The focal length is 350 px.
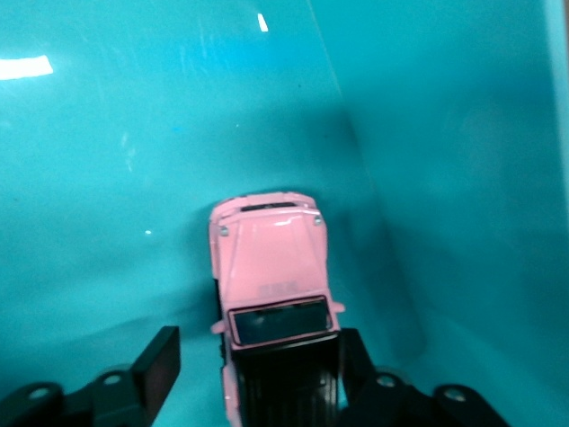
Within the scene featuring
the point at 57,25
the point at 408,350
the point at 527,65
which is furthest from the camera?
the point at 408,350

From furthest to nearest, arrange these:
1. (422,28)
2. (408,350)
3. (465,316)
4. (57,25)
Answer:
(408,350), (465,316), (57,25), (422,28)

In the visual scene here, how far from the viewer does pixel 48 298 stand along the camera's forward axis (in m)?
0.16

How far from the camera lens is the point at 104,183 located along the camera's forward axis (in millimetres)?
151

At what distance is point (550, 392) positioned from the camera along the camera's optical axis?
0.13 metres

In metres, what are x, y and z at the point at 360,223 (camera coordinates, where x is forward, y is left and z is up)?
(0.187, -0.041, -0.005)

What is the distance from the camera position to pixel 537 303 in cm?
12.0

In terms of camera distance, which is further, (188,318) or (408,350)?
(408,350)

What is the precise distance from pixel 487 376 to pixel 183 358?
0.15 metres

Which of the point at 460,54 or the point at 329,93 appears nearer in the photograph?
the point at 460,54

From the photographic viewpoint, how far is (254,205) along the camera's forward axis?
15.0 cm

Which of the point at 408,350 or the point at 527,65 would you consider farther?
the point at 408,350

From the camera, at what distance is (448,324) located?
0.18 meters

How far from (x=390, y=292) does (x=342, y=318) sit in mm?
33

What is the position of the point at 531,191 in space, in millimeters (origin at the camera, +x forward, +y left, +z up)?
(102, -73, 7)

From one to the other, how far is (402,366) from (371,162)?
137mm

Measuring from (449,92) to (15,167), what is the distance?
0.17m

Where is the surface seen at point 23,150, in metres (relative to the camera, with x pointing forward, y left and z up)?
(0.140, 0.106, 0.025)

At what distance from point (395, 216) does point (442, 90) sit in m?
0.08

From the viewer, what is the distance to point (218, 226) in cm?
14.2

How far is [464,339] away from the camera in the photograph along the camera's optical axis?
0.17m

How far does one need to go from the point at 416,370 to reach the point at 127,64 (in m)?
0.24

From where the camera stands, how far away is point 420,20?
0.11 m
